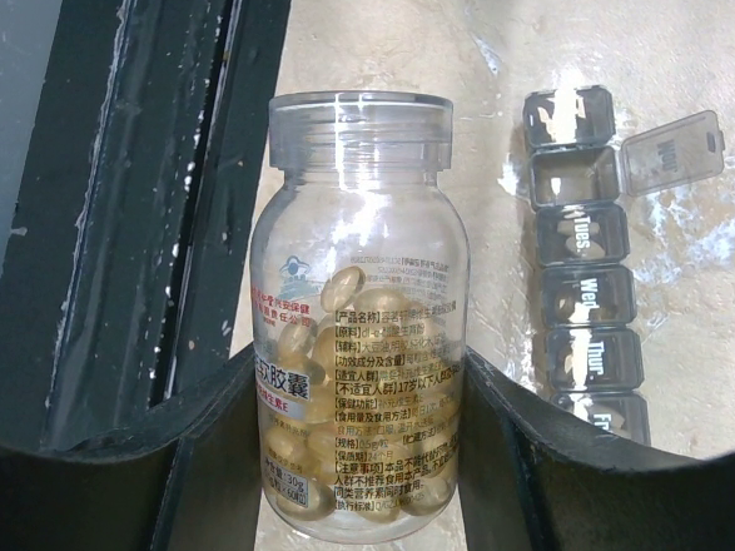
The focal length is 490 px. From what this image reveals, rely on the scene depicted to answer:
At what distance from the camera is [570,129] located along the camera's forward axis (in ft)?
0.763

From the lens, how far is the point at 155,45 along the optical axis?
0.301 metres

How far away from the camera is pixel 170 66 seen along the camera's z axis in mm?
298

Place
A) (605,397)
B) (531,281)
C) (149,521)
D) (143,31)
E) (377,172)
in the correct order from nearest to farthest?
(149,521), (377,172), (605,397), (531,281), (143,31)

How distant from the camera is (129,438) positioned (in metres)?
0.074

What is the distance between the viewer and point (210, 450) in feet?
0.267

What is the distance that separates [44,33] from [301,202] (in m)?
0.320

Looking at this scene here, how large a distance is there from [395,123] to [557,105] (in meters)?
0.176

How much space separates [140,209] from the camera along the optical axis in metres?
0.288

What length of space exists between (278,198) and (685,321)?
0.712ft

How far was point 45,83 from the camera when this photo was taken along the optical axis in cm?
30.7

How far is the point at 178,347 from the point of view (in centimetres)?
29.0

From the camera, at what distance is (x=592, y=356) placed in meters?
0.216

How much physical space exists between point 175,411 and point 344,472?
37 mm

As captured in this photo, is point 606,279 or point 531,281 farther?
point 531,281

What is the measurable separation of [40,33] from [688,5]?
1.233ft

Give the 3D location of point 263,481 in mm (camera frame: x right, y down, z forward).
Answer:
(-25, 49, 116)

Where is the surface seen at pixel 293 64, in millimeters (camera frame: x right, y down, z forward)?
(-43, -122, 288)

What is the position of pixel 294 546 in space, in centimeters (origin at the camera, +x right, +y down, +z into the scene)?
(-3.8, 14.1, 24.9)

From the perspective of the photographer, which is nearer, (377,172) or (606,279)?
(377,172)

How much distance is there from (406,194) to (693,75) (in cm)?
23.3

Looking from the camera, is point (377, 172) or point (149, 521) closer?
point (149, 521)

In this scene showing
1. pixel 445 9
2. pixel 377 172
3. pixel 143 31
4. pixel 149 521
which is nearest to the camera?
pixel 149 521
